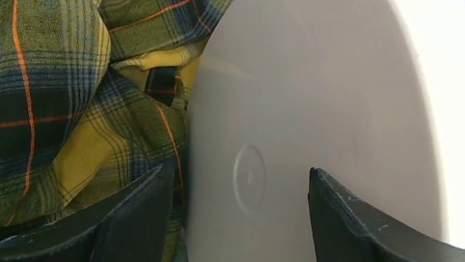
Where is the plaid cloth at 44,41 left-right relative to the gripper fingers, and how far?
9.8 cm left
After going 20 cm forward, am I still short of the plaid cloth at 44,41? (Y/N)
N
